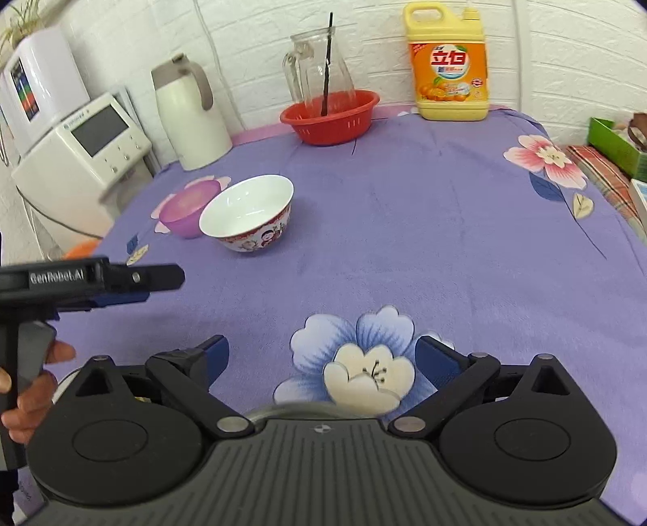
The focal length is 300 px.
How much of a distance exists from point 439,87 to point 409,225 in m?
0.329

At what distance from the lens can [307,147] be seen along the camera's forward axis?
51.9 centimetres

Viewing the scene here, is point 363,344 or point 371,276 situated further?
point 371,276

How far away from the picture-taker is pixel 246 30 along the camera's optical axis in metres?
0.489

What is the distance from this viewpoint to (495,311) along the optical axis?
0.699 feet

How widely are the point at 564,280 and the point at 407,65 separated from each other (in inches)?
20.82

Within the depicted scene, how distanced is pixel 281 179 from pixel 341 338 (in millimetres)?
201

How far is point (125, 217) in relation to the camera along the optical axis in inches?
20.99

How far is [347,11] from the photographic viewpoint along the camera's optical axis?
0.447m

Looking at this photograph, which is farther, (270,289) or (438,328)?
(270,289)

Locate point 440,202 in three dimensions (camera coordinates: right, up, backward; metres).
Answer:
(0.133, 0.069, -0.323)

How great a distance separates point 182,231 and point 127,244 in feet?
0.533

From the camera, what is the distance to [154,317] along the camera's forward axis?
30.2 centimetres

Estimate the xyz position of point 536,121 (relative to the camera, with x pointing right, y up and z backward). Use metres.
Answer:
(0.421, 0.281, -0.440)

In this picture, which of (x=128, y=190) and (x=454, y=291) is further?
(x=128, y=190)

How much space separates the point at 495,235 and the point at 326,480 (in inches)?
11.43

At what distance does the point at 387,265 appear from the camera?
277 millimetres

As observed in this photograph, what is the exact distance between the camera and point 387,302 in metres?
0.249

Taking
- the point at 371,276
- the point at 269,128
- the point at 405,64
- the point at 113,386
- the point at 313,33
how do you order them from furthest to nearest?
the point at 269,128
the point at 405,64
the point at 313,33
the point at 371,276
the point at 113,386

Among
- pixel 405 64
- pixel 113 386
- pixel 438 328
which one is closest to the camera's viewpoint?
pixel 113 386

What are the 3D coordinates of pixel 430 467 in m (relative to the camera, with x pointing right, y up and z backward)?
(0.019, -0.037, -0.042)

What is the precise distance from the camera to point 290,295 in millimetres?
279

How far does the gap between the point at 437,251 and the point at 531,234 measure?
0.108 meters
